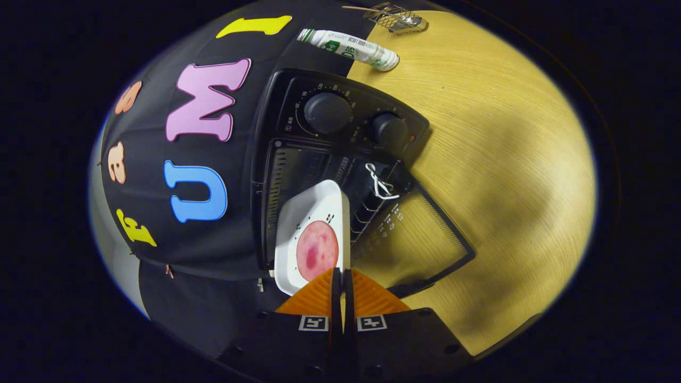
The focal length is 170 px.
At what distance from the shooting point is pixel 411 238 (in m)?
0.213

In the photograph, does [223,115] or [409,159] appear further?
[223,115]

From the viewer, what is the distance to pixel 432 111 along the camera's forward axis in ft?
0.607

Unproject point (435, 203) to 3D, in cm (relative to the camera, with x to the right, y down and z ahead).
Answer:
(8.8, 0.6, 15.5)

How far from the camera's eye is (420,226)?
204 millimetres

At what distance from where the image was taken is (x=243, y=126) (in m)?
0.489

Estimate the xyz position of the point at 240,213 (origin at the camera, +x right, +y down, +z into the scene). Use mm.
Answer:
(-470, 75, 682)

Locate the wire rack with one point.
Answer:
(367, 213)

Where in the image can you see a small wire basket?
(399, 18)

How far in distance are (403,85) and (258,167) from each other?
27.2 cm

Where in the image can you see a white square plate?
(308, 213)

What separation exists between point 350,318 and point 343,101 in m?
0.165

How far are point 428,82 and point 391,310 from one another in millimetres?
306

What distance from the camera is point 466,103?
0.138 metres

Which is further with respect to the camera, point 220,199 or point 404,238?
point 220,199

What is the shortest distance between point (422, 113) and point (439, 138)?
57 mm

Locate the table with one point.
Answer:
(505,159)

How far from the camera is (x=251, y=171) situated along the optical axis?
5.68 inches

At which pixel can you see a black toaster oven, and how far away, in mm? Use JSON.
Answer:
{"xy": [340, 122], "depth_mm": 128}

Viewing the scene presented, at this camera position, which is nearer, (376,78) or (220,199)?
(376,78)

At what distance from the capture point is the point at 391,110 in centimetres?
14.1

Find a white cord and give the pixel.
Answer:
[380,183]

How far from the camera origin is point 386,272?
0.806 ft
